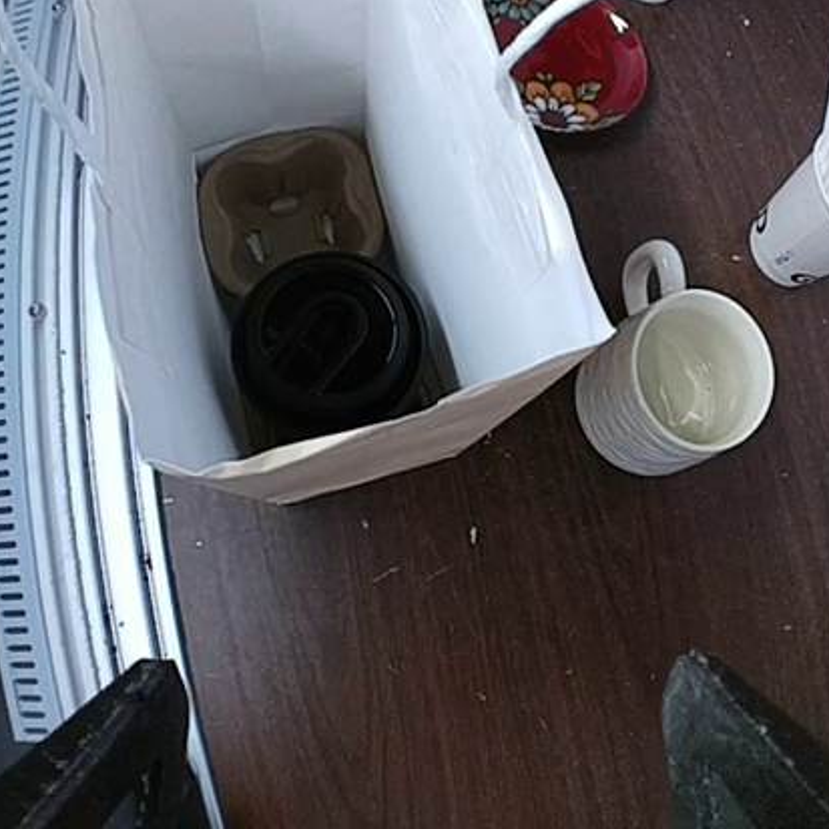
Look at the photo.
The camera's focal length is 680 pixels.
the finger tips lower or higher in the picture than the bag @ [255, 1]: Lower
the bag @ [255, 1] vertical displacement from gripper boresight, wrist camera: Up: 11.7 centimetres
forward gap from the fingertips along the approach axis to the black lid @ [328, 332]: 20.9 centimetres
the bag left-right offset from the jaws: Left: 7.4 centimetres
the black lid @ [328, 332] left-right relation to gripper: Left
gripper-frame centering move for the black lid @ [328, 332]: Left: 4.0 centimetres and down: 2.7 centimetres
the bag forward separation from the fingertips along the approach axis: 24.9 centimetres
